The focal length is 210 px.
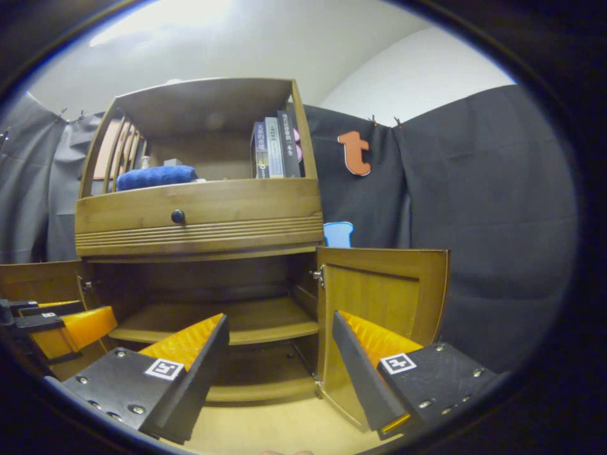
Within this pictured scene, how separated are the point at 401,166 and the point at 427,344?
4.040 feet

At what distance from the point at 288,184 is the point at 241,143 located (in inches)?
20.51

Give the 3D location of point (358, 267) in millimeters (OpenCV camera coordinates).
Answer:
(84, 67, 293)

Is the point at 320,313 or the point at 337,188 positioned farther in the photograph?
the point at 337,188

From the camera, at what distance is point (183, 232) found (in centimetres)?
33.5

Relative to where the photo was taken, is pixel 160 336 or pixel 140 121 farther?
pixel 140 121

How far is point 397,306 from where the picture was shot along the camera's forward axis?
21.8cm

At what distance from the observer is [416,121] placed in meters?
1.006

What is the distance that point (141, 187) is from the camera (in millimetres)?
331

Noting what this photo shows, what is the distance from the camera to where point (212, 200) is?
0.363m

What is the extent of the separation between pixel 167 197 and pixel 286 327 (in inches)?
16.78

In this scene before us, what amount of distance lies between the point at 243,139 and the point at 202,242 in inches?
25.40

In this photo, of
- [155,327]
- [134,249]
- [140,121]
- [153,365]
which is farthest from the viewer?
[140,121]

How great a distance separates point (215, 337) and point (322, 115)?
1.343m

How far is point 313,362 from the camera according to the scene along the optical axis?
49.8cm

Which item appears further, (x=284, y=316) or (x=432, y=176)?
(x=432, y=176)

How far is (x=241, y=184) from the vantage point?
15.26 inches

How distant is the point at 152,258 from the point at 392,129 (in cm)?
158.3

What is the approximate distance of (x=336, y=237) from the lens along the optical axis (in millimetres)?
898

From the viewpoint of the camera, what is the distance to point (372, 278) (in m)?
0.269

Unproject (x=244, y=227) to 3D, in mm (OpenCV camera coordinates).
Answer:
(-111, -1, 372)

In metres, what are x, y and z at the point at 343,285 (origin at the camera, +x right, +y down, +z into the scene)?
(0.073, 0.114, 0.342)

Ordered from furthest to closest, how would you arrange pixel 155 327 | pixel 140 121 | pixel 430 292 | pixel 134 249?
pixel 140 121, pixel 155 327, pixel 134 249, pixel 430 292
